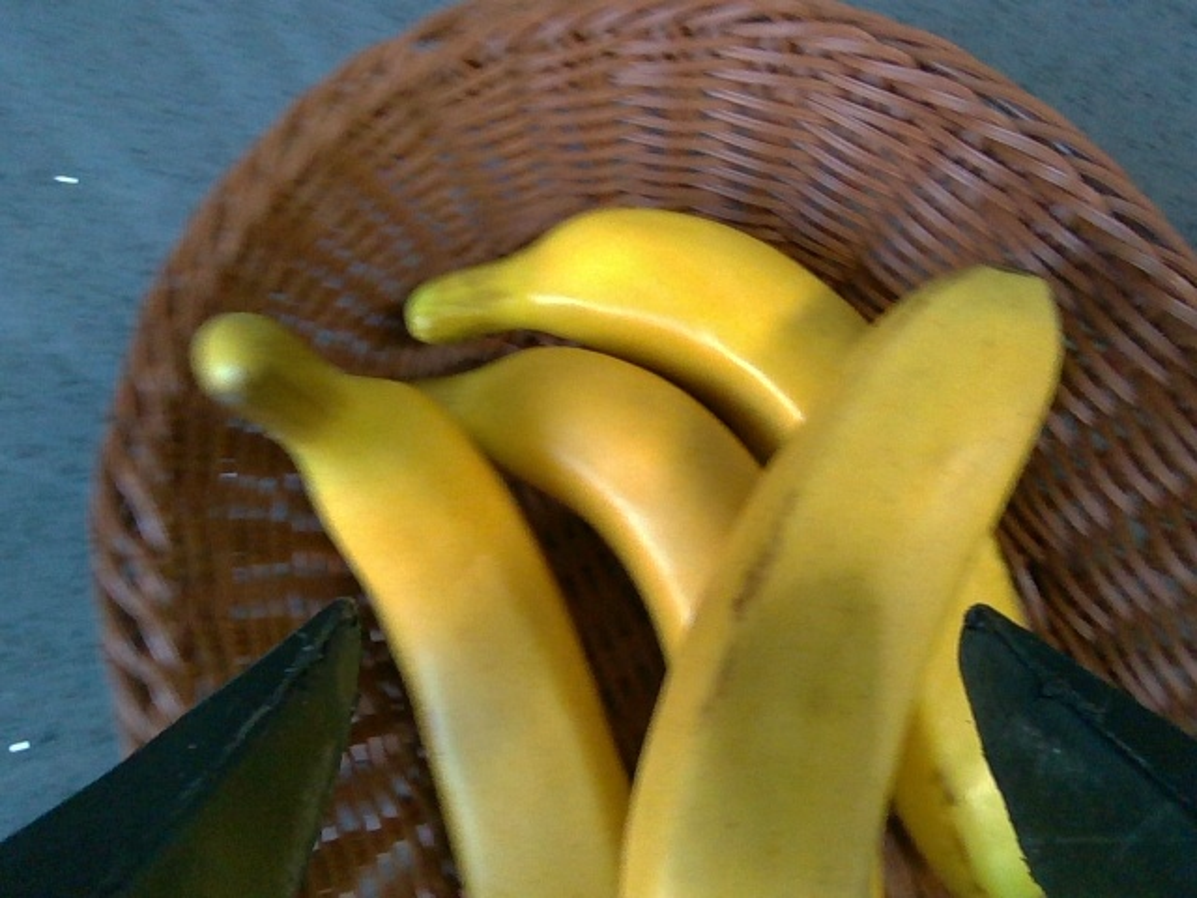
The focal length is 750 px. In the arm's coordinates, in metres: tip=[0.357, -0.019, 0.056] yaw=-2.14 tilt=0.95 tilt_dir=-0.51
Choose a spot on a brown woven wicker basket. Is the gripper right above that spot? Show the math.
Brown woven wicker basket: pixel (820, 126)
Spot straight below the gripper: (656, 655)
Offset right in the image ~ 0.046 m
Offset up in the image ~ 0.140 m
Image right, in the arm's axes = (cos(yaw), sin(yaw)) = (cos(-2.14), sin(-2.14)) = (-0.539, -0.842)
Image up, in the arm's axes = (-sin(yaw), cos(yaw)) = (0.842, -0.539)
Move = offset right * image right + offset up * image up = 0.046 * (-0.539, -0.842) + 0.140 * (0.842, -0.539) = (0.093, -0.114) m
Goal = tip + move = (0.357, -0.019) + (0.093, -0.114) = (0.450, -0.133) m
Length of the move = sqrt(0.093**2 + (-0.114)**2) = 0.147 m
Lined up (within 0.02 m)? 0.147 >= 0.02, so no
